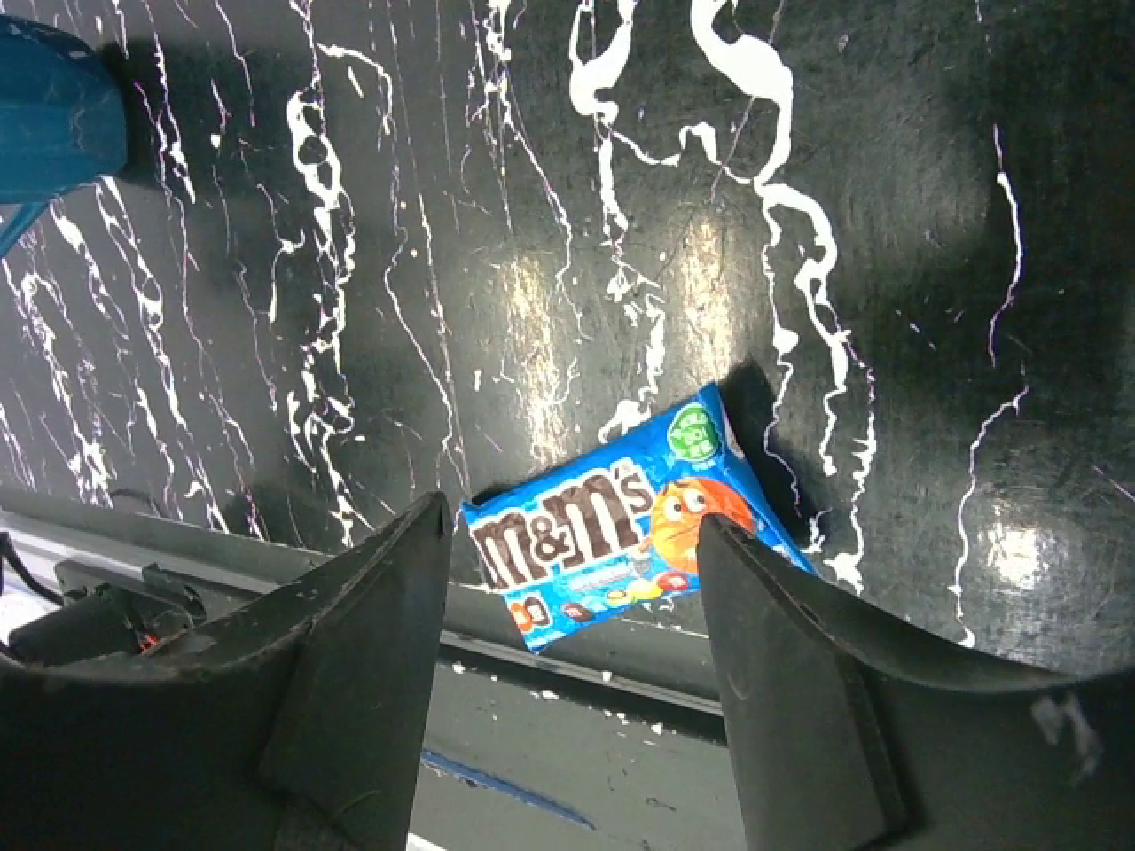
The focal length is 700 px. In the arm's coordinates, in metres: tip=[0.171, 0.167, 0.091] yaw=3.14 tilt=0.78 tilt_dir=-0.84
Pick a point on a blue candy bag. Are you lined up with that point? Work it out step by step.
Blue candy bag: pixel (593, 539)
Where the gripper would land, going straight down: (688, 443)
Offset right in the image ≈ -0.030 m
Offset up in the image ≈ -0.037 m
Image right, in the arm's axes = (cos(yaw), sin(yaw)) = (cos(3.14), sin(3.14)) = (-1.000, 0.002)
Image up, in the arm's axes = (-sin(yaw), cos(yaw)) = (-0.002, -1.000)
Move = offset right · image right + offset up · image up = -0.030 · (-1.000, 0.002) + (-0.037) · (-0.002, -1.000) = (0.030, 0.037) m
New position = tip + move = (0.171, 0.167) + (0.030, 0.037) = (0.201, 0.204) m
Distance to move = √(0.030² + 0.037²) = 0.048 m
Lined up (within 0.02 m)? 0.048 ≥ 0.02, so no
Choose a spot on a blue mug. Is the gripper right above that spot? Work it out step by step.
Blue mug: pixel (61, 98)
Where the gripper would land, going straight down: (688, 443)
Offset right in the image ≈ -0.282 m
Offset up in the image ≈ 0.111 m
Image right, in the arm's axes = (cos(yaw), sin(yaw)) = (cos(3.14), sin(3.14)) = (-1.000, 0.002)
Image up, in the arm's axes = (-sin(yaw), cos(yaw)) = (-0.002, -1.000)
Move = offset right · image right + offset up · image up = -0.282 · (-1.000, 0.002) + 0.111 · (-0.002, -1.000) = (0.282, -0.112) m
New position = tip + move = (0.171, 0.167) + (0.282, -0.112) = (0.453, 0.055) m
Distance to move = √(0.282² + (-0.112)²) = 0.303 m
Lined up (within 0.02 m)? 0.303 ≥ 0.02, so no
